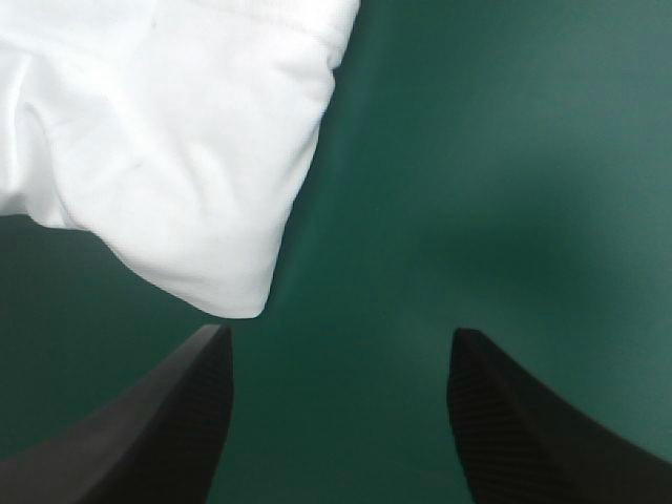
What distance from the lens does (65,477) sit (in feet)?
0.21

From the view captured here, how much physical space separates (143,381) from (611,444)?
0.07 metres

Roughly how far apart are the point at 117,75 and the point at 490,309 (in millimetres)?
189

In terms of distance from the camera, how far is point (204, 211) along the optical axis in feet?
0.71

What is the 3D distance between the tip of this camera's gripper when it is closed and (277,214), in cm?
10.0

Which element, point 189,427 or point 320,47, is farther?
point 320,47

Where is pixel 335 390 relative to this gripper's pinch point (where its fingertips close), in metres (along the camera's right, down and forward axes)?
(-0.001, 0.042, 0.115)

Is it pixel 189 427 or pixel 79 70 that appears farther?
pixel 79 70

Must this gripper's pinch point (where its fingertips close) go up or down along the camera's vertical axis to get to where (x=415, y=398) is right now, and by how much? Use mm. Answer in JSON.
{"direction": "down", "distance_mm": 41}

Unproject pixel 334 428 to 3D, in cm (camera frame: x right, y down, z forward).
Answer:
(0.0, 9.2, 23.9)

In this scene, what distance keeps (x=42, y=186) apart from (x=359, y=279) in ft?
0.49

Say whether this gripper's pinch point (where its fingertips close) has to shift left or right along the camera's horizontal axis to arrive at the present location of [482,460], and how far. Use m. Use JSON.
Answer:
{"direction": "right", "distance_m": 0.027}

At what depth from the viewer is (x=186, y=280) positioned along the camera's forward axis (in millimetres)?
223

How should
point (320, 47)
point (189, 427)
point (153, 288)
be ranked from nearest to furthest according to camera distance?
point (189, 427) → point (320, 47) → point (153, 288)

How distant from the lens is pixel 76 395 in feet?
0.98

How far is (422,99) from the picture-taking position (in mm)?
216

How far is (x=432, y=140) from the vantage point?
215 mm

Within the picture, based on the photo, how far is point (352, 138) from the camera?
0.748 feet

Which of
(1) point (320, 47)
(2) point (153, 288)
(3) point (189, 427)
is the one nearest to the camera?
(3) point (189, 427)

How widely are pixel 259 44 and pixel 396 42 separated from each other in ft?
0.19

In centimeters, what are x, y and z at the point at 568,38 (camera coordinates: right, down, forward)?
(8.6, -7.0, 19.3)

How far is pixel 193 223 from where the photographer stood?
0.712 ft

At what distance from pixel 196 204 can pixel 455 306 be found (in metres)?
0.12

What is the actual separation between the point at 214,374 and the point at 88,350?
8.65 inches

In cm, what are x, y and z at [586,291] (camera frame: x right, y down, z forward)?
(9.3, 2.4, 19.4)

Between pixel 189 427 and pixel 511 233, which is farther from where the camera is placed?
pixel 511 233

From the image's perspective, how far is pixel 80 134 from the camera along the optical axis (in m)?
0.23
